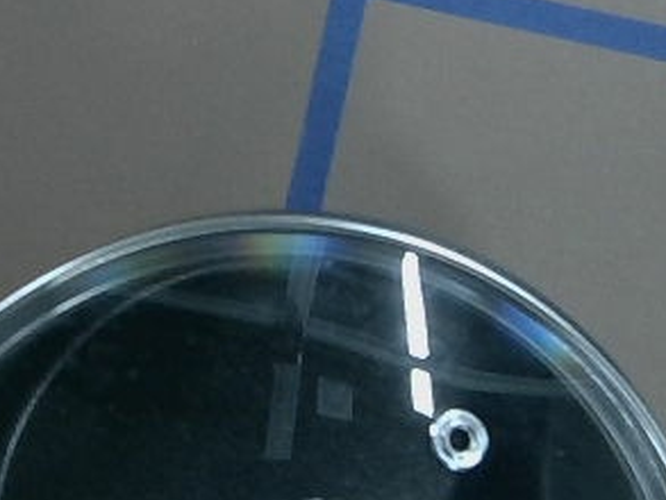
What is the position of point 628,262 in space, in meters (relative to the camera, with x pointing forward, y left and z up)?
(0.300, -0.084, -0.003)

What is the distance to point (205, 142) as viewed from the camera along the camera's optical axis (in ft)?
0.950

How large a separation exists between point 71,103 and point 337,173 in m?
0.076

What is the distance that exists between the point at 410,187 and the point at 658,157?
0.235 ft

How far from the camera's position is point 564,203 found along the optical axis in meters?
0.298

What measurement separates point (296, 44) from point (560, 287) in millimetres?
101

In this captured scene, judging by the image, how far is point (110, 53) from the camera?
0.287 m

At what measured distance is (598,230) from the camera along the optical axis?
299 millimetres

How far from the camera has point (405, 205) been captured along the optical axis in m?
0.294

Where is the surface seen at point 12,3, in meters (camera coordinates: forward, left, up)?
(0.285, 0.088, 0.068)

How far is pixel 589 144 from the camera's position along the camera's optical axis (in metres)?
0.298

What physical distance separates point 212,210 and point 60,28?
2.56 inches

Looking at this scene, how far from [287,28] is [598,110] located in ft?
0.299

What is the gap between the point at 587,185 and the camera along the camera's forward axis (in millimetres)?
298

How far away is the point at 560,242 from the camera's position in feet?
0.978

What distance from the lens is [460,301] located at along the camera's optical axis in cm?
24.5

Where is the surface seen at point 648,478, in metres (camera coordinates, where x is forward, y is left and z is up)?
(0.246, -0.072, -0.052)

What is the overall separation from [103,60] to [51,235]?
0.050 metres
